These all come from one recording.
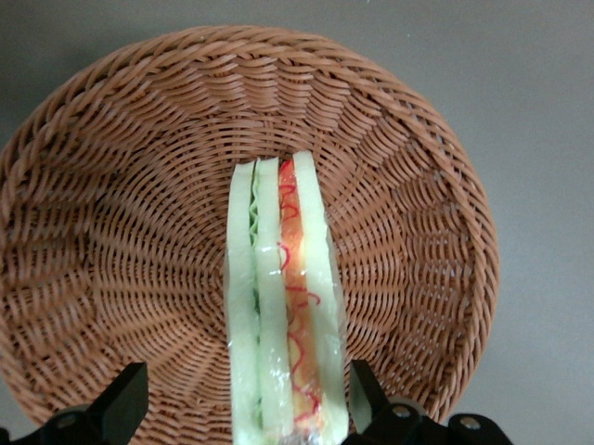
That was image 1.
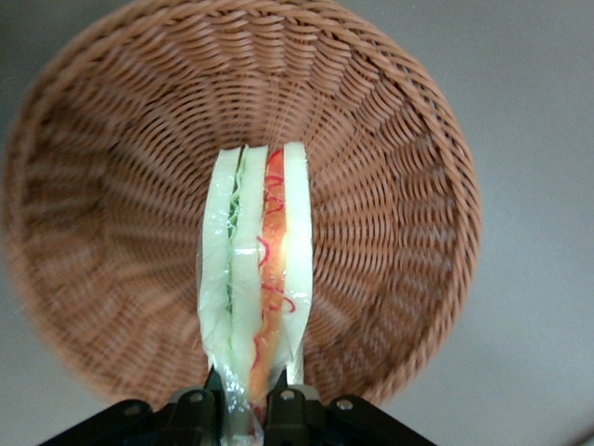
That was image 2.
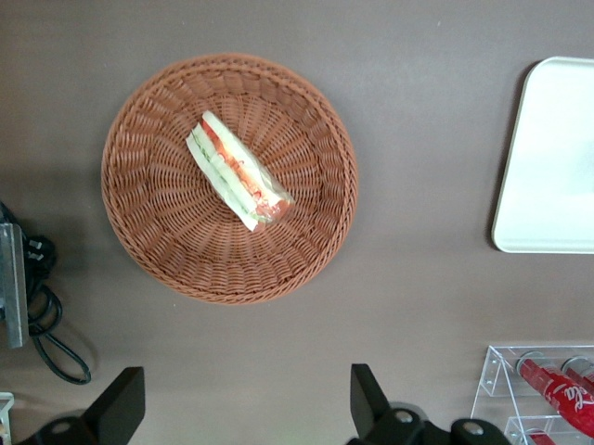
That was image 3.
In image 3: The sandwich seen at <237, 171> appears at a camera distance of 37 cm.
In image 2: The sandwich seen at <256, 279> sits 14 cm from the camera.
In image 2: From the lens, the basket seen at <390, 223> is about 26 cm away.
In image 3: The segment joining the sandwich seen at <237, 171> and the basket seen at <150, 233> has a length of 16 cm.
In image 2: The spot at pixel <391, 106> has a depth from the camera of 22 cm.
